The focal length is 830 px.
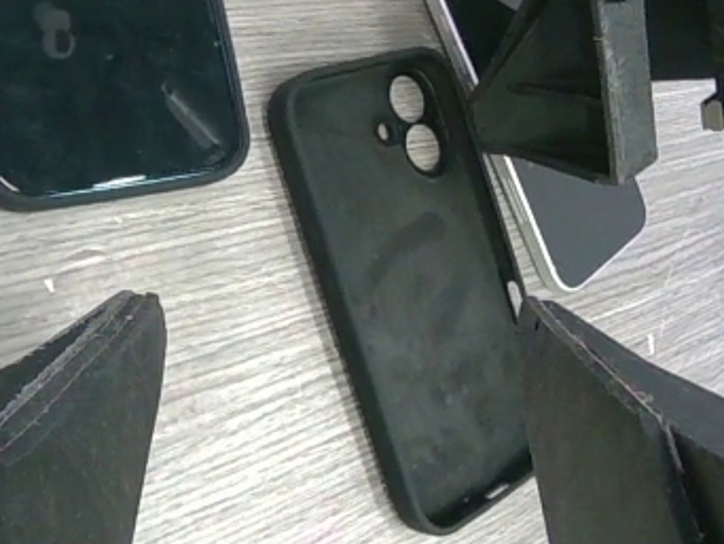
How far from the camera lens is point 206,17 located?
0.23m

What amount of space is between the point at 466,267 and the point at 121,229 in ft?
0.40

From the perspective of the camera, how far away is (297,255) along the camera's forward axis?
0.827 ft

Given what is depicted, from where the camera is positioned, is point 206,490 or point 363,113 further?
point 363,113

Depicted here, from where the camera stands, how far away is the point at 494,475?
0.29m

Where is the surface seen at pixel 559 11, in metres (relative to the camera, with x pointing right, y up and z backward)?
(0.058, 0.076, -0.239)

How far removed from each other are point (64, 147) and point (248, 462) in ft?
0.33

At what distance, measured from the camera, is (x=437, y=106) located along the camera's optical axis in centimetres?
28.9

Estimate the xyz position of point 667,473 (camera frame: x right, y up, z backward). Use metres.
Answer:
(0.031, -0.020, -0.085)

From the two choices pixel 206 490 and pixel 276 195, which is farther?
pixel 276 195

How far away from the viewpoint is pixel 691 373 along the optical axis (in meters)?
0.37

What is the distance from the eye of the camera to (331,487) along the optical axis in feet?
0.83

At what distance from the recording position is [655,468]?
0.09 m

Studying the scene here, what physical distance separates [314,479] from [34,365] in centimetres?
15.0

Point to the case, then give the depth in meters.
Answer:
[409,324], 0.272 meters

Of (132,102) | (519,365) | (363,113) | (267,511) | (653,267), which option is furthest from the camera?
(653,267)

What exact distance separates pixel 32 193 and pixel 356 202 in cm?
10.2

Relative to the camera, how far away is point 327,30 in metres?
0.27
